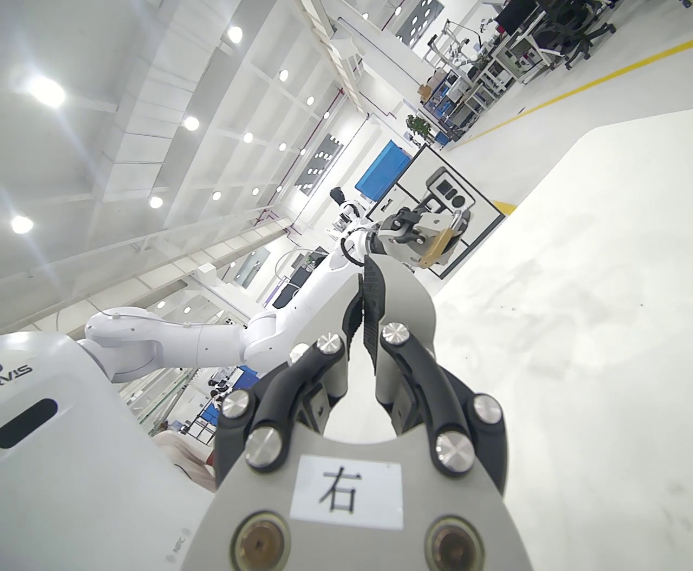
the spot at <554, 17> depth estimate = 266.2 centimeters
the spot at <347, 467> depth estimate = 5.3 centimeters
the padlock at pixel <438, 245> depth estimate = 24.5 centimeters
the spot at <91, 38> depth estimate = 189.4 centimeters
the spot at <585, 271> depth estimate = 29.3 centimeters
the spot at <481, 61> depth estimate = 417.1 centimeters
